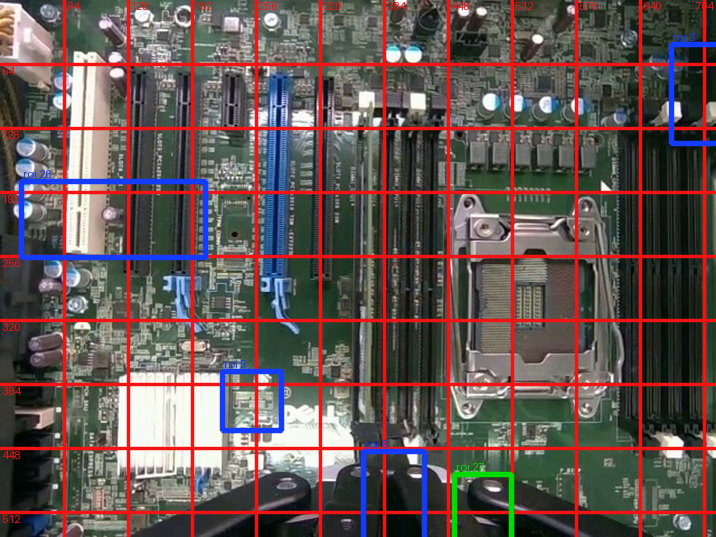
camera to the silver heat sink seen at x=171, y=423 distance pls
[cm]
18.8 centimeters

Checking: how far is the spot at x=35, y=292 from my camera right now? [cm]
19.0 centimeters

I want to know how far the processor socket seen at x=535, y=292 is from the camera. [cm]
20.4 centimeters

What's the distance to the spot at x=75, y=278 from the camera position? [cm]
19.0 centimeters

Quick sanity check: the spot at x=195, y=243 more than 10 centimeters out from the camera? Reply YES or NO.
YES

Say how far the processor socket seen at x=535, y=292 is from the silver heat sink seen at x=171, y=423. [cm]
17.2 centimeters

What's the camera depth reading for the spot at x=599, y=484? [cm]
20.5 centimeters

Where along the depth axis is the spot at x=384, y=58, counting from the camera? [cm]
20.1 centimeters

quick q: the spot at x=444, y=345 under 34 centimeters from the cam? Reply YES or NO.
YES

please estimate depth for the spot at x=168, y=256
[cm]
20.0 centimeters

